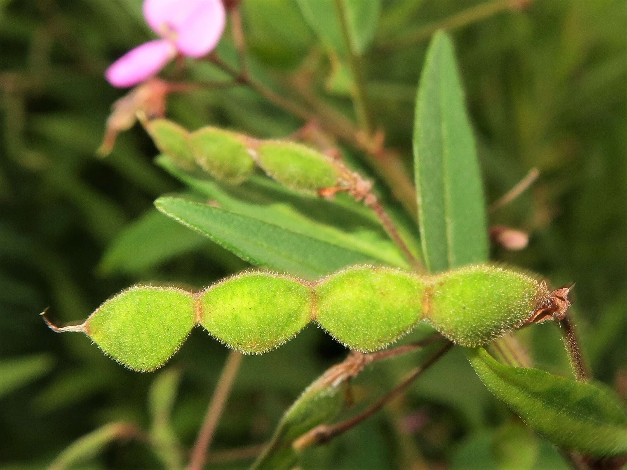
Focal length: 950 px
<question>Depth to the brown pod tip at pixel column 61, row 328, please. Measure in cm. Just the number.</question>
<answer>4.9</answer>
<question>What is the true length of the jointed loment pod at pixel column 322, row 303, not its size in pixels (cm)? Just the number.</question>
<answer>2.6</answer>
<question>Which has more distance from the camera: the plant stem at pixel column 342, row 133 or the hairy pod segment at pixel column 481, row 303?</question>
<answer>plant stem</answer>
